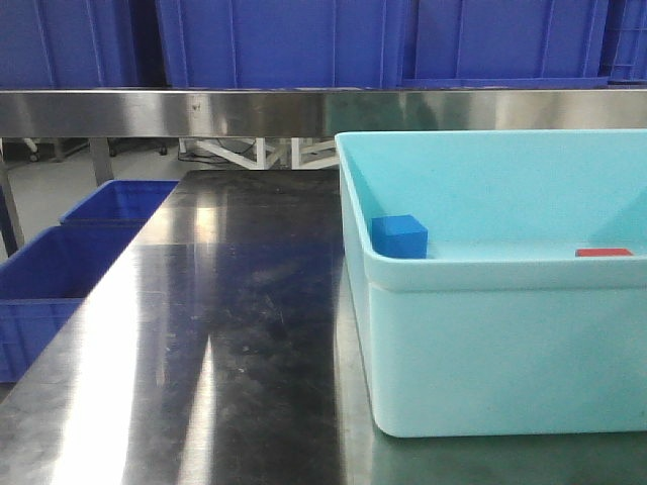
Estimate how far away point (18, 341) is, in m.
0.851
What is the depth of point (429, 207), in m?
0.433
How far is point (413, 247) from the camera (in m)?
0.385
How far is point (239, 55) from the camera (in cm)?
68.6
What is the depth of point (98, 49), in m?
0.658
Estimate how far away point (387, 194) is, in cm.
43.0
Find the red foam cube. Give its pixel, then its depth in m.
(585, 252), 0.441 m
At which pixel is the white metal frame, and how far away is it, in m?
(258, 153), 2.885 m
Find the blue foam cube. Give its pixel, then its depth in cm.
(404, 235), 38.2 cm
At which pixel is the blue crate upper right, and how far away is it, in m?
(447, 43), 0.785 m
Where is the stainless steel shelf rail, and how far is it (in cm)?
(132, 113), 63.9 cm
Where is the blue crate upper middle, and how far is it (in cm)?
(207, 44), 68.1 cm
